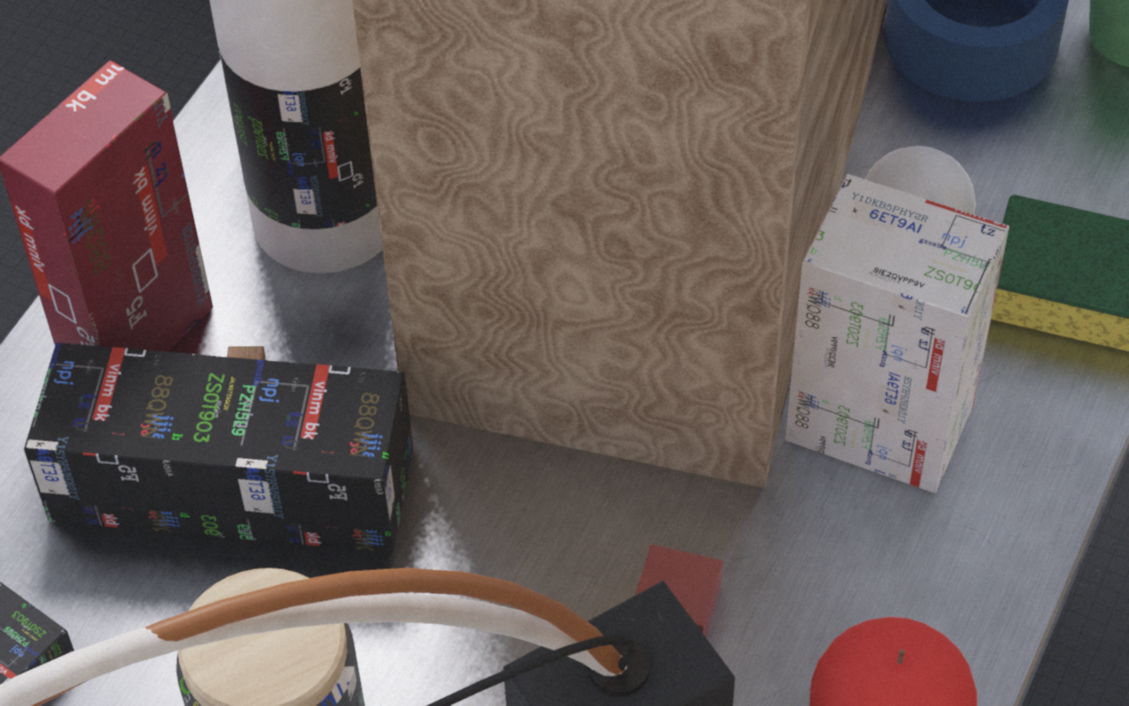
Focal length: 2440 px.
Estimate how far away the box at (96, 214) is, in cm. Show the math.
Physical span ≈ 9.6 cm
Edge pixels: (20, 231), (189, 195)
Span in the image = √((189 - 20)² + (231 - 195)²) = 173 px
Depth = focal length × physical span / span in the image = 2440 × 9.6 / 173 = 135.4 cm
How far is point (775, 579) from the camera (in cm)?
129.4
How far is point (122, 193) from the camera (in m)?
1.275
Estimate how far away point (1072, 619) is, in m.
1.982
